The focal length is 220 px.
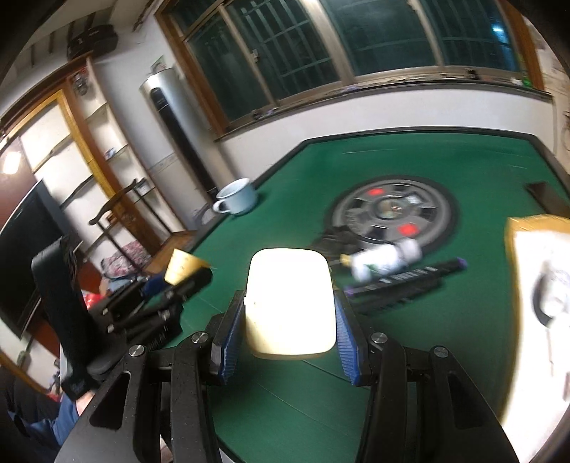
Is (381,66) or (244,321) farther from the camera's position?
(381,66)

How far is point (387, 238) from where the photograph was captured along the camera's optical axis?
278 millimetres

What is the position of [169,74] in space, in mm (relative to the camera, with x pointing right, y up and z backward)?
(-963, 1382, -1221)

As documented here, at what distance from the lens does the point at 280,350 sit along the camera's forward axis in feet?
0.312

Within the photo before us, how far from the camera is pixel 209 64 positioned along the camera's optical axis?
143.7 cm

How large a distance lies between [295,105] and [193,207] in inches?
51.57

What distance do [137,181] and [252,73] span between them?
132.4 cm

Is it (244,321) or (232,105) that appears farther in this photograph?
(232,105)

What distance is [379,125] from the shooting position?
1112 millimetres

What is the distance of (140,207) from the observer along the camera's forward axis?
4.602ft

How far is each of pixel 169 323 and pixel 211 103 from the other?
2.109 m

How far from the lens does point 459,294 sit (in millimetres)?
174

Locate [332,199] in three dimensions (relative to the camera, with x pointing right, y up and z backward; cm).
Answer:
(9.0, 8.1, -41.1)

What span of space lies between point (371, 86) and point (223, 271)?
129.1 cm

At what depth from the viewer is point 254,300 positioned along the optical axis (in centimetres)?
10.7

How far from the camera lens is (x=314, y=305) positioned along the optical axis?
0.107 meters

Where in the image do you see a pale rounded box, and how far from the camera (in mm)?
(290, 303), 107 mm

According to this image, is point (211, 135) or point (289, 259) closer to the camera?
point (289, 259)
